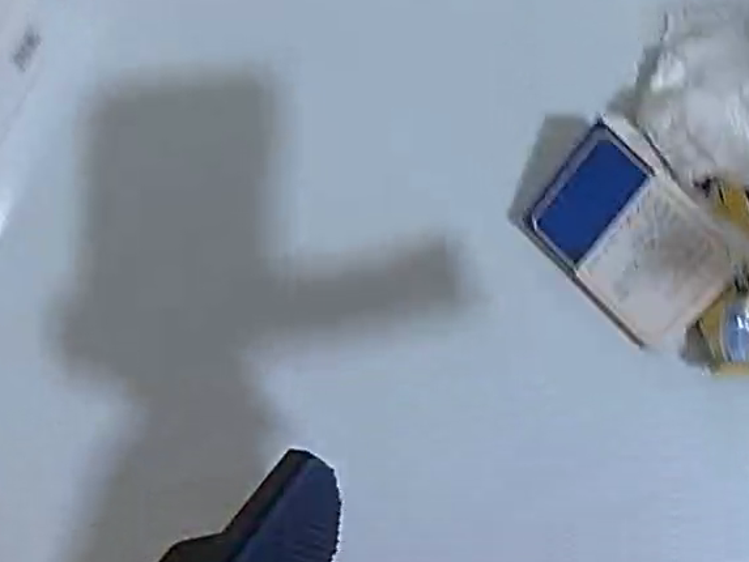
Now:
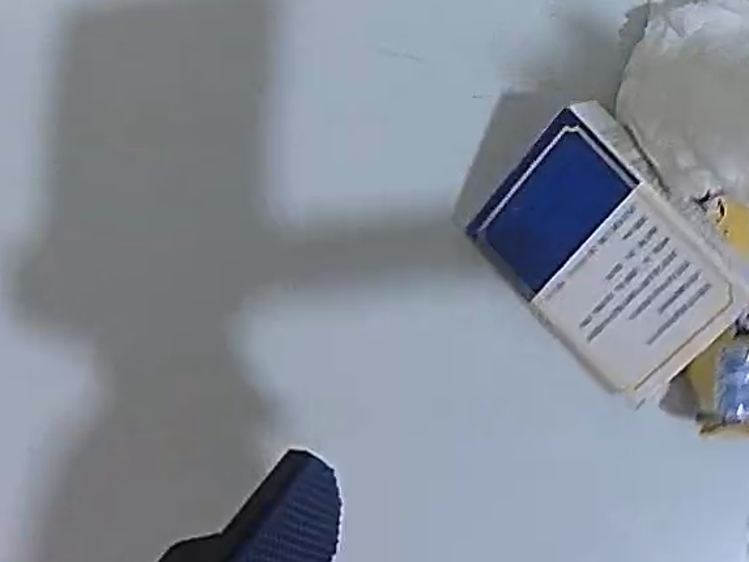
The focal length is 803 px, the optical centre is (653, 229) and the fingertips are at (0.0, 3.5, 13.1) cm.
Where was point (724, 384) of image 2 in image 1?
[728, 332]
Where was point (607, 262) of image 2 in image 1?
[632, 236]
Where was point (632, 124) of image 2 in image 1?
[649, 131]
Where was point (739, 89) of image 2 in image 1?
[731, 103]
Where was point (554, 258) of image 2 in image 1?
[590, 236]
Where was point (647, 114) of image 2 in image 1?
[660, 123]
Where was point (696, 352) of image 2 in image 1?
[704, 305]
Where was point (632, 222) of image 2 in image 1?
[650, 204]
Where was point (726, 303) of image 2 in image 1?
[726, 266]
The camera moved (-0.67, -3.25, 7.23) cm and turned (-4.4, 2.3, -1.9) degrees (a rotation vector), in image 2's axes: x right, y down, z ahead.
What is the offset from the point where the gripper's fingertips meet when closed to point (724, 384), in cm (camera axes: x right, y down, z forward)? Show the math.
Same point in image 1: (728, 332)
Lens distortion: small
Without the rotation = (728, 332) rotated by (4.4, -2.3, 1.9) degrees = (693, 271)
Disparity in y = 271 - 384 = -113 px
Pixels from centre = 271 - 229 = 42 px
Depth = (focal length * move down - pixels from centre * move ahead) / disparity = (803 * (-3.25) - 42 * 7.23) / (-113) = (-2609.75 - 303.66) / (-113) = -2913.41 / (-113) = 25.8 cm
Right of the camera = (x - centre x) * depth / focal length = (724 - 653) * 25.8 / 803 = 2.3 cm
Down from the camera = (y - centre y) * depth / focal length = (384 - 229) * 25.8 / 803 = 5.0 cm
Offset = (right, down, depth) - fingertips = (2.3, 5.0, 25.8) - (0.0, 3.5, 13.1) = (2.3, 1.5, 12.7) cm
Would the fingertips close on that exact spot? no
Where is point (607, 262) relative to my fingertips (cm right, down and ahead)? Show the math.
Same point in image 1: (632, 236)
Lens distortion: small
Without the rotation = (632, 236) rotated by (4.4, -2.3, 1.9) degrees = (600, 173)
Disparity in y = 173 - 262 = -89 px
Pixels from centre = 173 - 229 = -56 px
Depth = (focal length * move down - pixels from centre * move ahead) / disparity = (803 * (-3.25) - (-56) * 7.23) / (-89) = (-2609.75 - (-404.88)) / (-89) = -2204.87 / (-89) = 24.8 cm
Right of the camera = (x - centre x) * depth / focal length = (607 - 653) * 24.8 / 803 = -1.4 cm
Down from the camera = (y - centre y) * depth / focal length = (262 - 229) * 24.8 / 803 = 1.0 cm
Offset = (right, down, depth) - fingertips = (-1.4, 1.0, 24.8) - (0.0, 3.5, 13.1) = (-1.4, -2.5, 11.7) cm
Would the fingertips close on that exact spot? no
